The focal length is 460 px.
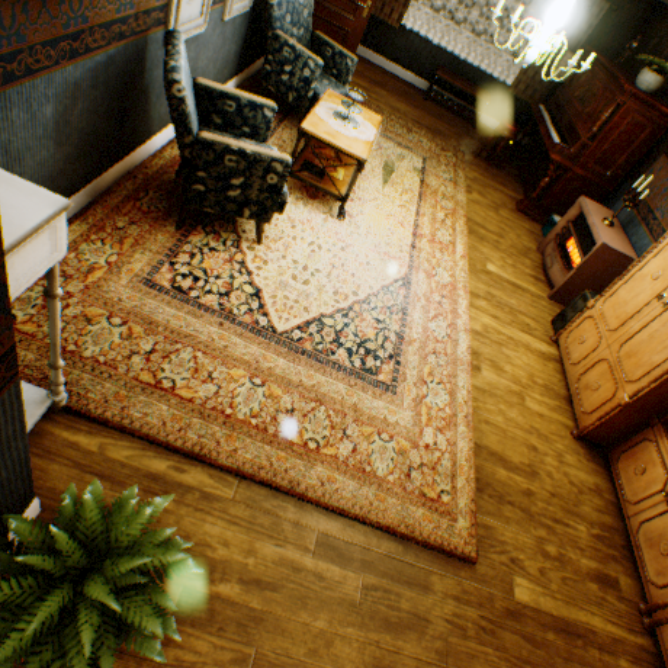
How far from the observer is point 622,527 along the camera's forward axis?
3.60 m

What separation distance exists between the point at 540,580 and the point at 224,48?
5751 millimetres

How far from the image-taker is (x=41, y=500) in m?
2.27

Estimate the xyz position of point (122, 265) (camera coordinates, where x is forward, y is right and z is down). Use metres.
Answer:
(3.36, -1.50, -0.49)

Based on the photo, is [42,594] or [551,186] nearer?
[42,594]

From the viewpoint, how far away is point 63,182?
3247 millimetres

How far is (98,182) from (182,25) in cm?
148

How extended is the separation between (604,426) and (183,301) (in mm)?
3603

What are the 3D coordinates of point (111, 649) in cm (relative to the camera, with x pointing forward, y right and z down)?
(158, -75, 107)

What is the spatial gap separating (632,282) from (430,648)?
11.8ft

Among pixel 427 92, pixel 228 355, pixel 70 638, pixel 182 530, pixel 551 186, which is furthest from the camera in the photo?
pixel 427 92

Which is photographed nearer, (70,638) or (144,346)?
(70,638)

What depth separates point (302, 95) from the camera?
17.9 ft

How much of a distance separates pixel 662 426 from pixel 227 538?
135 inches

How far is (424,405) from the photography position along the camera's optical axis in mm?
3600

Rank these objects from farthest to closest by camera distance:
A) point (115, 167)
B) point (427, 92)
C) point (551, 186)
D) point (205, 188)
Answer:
point (427, 92)
point (551, 186)
point (115, 167)
point (205, 188)

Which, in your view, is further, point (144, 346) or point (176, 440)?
point (144, 346)

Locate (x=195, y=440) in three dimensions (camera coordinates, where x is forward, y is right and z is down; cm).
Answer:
(271, -80, 62)

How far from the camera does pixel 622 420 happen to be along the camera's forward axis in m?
3.84

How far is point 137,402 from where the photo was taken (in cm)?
273

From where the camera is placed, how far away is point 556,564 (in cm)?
314

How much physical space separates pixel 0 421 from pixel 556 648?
3.15 m

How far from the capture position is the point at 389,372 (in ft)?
12.1
